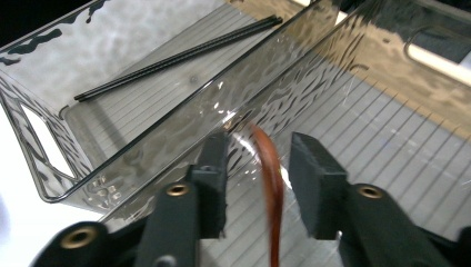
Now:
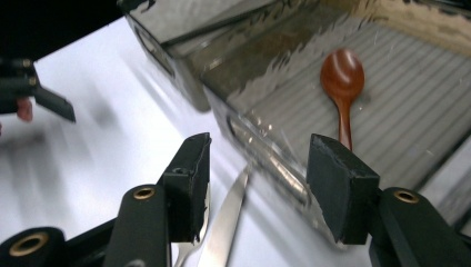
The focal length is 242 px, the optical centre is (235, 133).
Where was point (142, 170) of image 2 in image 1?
out of view
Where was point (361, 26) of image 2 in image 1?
[336, 79]
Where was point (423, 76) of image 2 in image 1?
[412, 167]
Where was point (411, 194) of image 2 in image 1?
on the gripper
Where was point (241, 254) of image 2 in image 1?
out of view
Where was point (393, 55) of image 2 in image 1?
[375, 128]
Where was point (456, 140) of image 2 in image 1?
out of view
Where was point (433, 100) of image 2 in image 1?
[426, 211]
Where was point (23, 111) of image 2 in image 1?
moved
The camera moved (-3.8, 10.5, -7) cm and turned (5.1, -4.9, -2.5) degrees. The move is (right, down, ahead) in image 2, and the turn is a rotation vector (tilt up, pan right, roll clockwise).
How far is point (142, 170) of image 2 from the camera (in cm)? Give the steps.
Same point in image 1: out of view, so can't triangulate
Estimated depth ≈ 23.7 cm
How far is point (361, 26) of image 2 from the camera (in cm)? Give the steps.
Same point in image 1: (336, 79)
Lens distortion: small
Corrected for the turn = (336, 79) rotated by (-5.1, 4.9, 2.5) degrees = (361, 105)
Shift in y = 105 - 26 = 79 px
Pixels from centre = 105 - 133 = -28 px
Depth = (focal length * move down - pixels from centre * move ahead) / shift = (242 * 10.5 - (-28) * (-7)) / 79 = (2541 - 196) / 79 = 2345 / 79 = 29.7 cm
